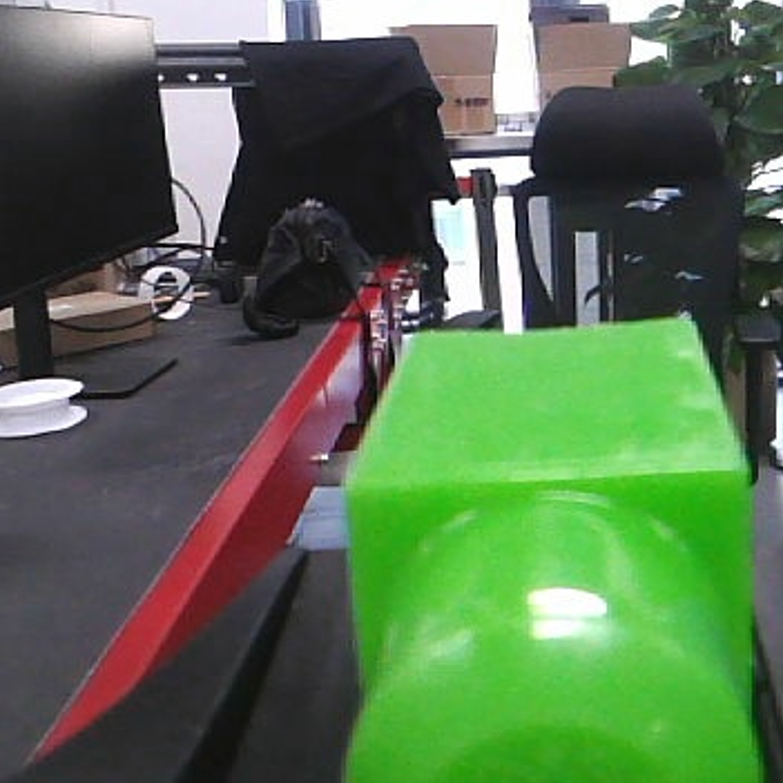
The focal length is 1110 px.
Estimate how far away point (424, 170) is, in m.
2.114
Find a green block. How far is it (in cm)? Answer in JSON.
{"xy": [540, 447], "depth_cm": 9.2}
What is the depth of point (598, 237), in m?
2.278
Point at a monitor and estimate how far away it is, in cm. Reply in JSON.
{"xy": [56, 155], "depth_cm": 135.3}
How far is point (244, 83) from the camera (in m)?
2.053
